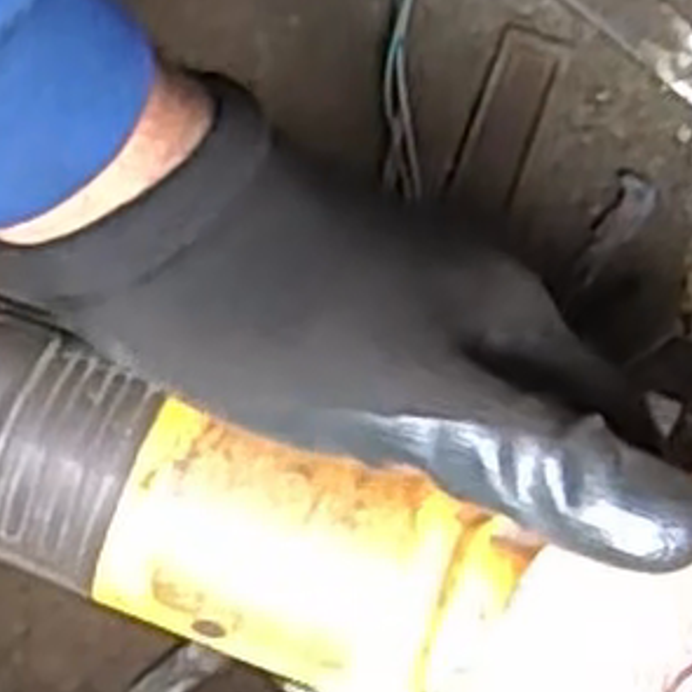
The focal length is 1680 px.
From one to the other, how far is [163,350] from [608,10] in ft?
1.088

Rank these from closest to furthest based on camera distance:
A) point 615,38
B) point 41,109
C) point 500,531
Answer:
1. point 41,109
2. point 500,531
3. point 615,38

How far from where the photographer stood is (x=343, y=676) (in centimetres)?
39.1

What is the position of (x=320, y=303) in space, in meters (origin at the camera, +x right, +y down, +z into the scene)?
(-0.005, -0.009, 0.342)

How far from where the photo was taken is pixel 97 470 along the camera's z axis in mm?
385

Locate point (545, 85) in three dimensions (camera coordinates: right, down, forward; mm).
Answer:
(76, -99, 631)

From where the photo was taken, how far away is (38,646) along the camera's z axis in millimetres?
623

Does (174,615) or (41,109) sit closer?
(41,109)

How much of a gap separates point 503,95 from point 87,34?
328 millimetres

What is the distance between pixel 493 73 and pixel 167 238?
1.041 feet

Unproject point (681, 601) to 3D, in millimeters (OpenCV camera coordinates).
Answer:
(71, 54, 361)

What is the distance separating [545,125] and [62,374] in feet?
0.962

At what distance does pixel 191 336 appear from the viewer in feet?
1.132

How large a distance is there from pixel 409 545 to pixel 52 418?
8.5 cm

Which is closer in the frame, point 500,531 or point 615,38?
point 500,531

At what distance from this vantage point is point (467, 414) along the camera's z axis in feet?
1.120

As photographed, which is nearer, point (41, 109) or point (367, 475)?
point (41, 109)

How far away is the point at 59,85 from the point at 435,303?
0.289 ft

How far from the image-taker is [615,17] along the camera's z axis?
62.4 cm

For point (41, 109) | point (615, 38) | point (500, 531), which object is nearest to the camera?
point (41, 109)

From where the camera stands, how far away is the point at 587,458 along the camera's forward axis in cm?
34.3

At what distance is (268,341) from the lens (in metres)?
0.341

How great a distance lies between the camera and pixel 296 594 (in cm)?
38.9
